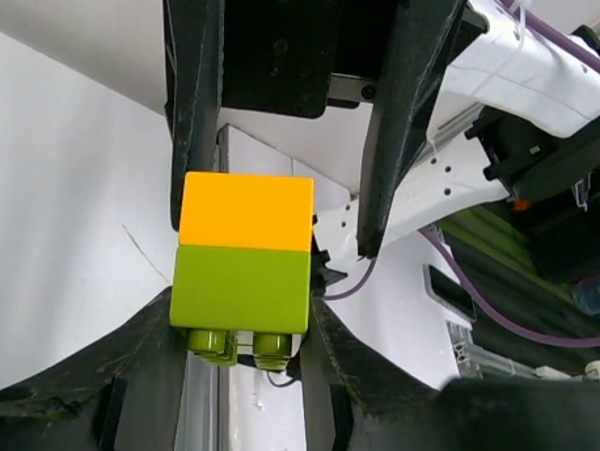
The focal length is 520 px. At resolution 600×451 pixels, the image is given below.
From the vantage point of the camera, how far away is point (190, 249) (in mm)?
121

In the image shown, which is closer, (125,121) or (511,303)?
(125,121)

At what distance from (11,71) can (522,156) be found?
1.861ft

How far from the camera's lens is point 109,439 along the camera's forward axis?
0.069 m

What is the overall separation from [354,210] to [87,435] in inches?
20.09

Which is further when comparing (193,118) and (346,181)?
(346,181)

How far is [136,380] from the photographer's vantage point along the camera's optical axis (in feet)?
0.275

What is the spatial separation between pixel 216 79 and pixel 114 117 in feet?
1.844

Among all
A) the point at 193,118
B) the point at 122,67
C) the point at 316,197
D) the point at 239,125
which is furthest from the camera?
the point at 316,197

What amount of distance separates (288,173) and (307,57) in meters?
0.681

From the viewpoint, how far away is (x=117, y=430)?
7.1 centimetres

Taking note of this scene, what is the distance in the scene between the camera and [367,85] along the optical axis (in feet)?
0.633

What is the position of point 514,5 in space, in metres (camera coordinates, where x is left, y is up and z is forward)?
(-0.140, 0.143, 0.351)

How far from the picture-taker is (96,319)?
20.05 inches

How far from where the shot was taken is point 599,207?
3.792 meters

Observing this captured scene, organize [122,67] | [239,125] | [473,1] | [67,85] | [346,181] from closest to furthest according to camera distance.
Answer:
[473,1], [67,85], [122,67], [239,125], [346,181]

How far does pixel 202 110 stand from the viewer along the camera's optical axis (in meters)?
0.144

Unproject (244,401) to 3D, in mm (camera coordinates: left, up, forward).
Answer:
(63, -200, 574)

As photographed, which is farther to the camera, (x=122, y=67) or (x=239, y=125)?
(x=239, y=125)

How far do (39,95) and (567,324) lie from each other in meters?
4.062

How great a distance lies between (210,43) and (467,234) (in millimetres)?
3430

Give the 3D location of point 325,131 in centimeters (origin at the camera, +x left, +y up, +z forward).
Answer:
(-4.0, 15.2, 85.0)

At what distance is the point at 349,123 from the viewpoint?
2.763 ft
